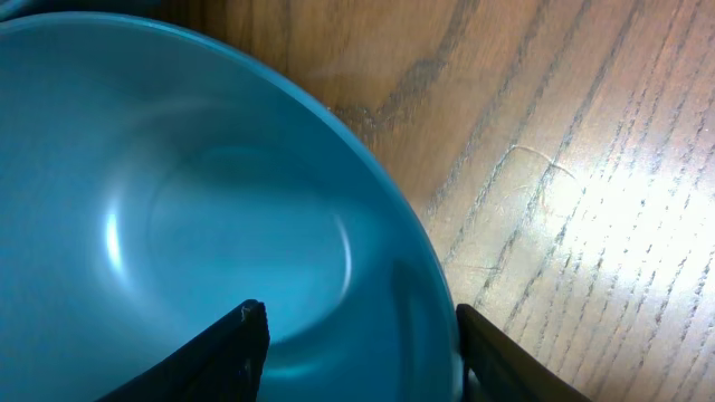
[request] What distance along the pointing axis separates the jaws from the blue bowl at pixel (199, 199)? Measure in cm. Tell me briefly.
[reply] Around 6.4 cm to go.
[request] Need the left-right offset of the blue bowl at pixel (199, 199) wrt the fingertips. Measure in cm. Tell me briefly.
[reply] Roughly 6.4 cm left for the blue bowl at pixel (199, 199).
